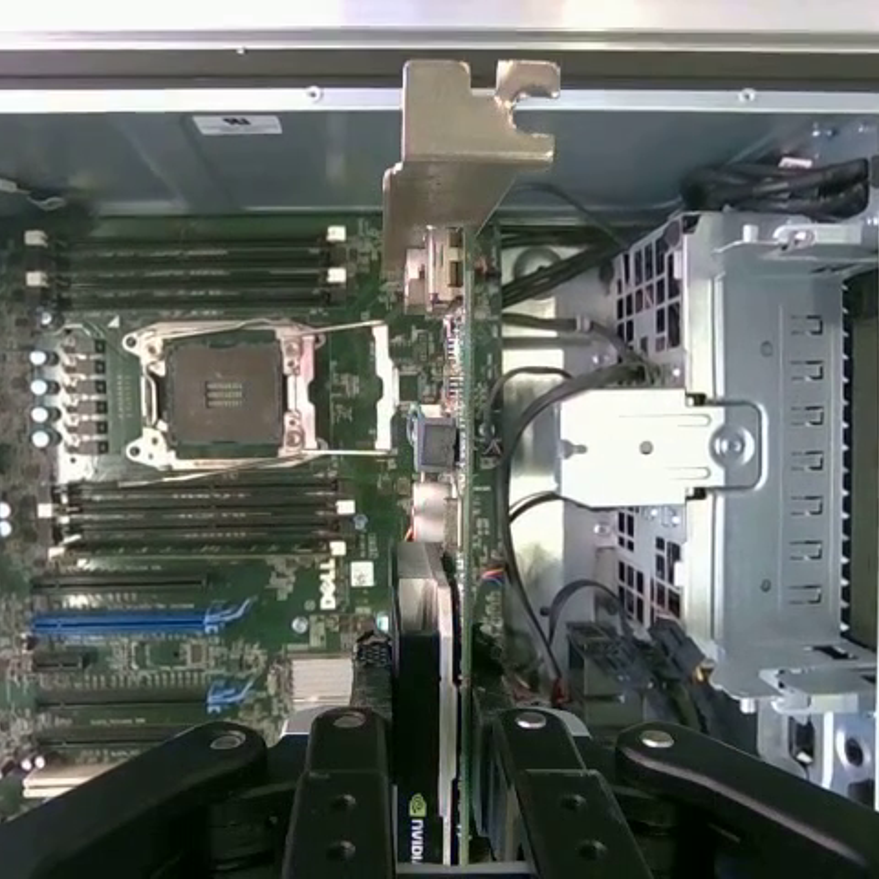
measured depth of the metal bracket at (649, 447) (millimetres):
298
the metal bracket at (649, 447) width (real) (millimetres):
48
longest side of the metal bracket at (649, 447) (millimetres):
79
